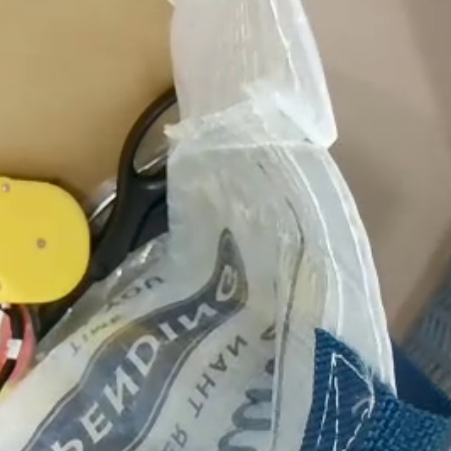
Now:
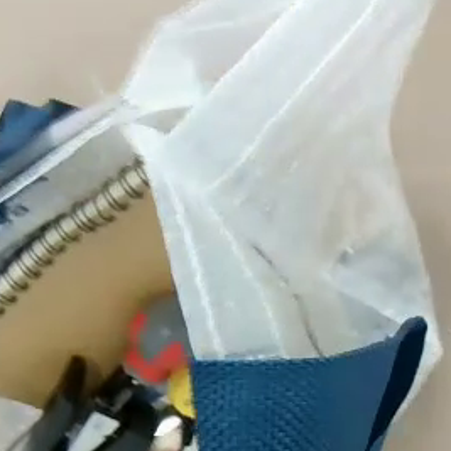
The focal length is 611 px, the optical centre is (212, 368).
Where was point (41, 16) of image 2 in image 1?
out of view
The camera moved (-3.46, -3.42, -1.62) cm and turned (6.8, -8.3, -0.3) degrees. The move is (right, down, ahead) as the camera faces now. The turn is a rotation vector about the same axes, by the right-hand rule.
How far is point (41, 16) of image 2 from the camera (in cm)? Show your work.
In image 1: out of view, so can't triangulate
Depth ≈ 33.4 cm
